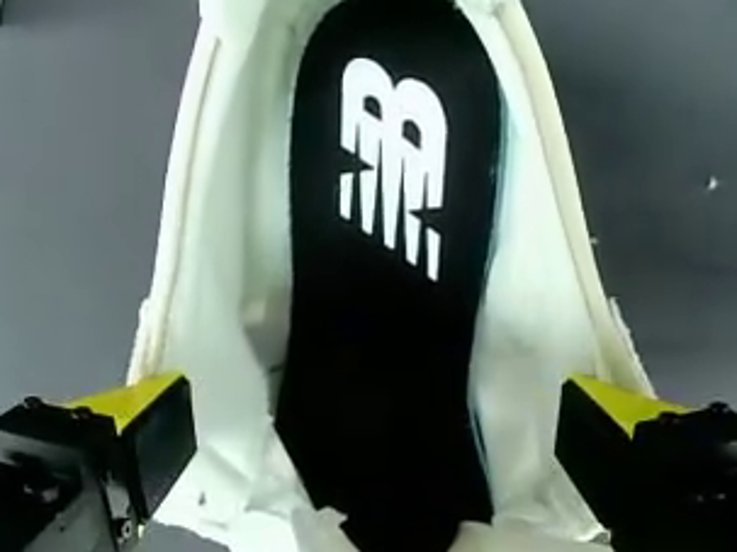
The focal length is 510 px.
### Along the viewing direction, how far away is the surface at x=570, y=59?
0.164 m

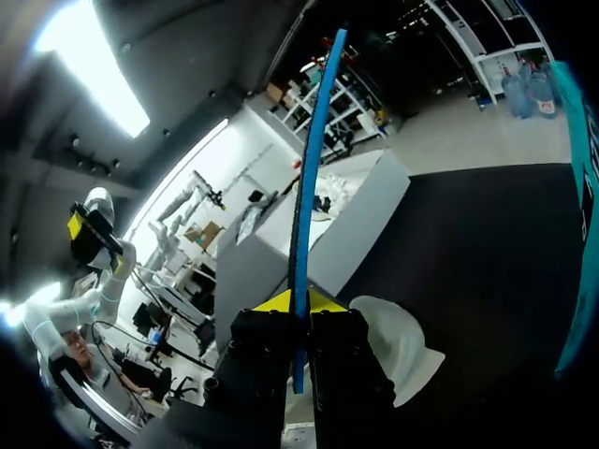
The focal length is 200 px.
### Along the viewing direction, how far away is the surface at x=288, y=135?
4.798 m

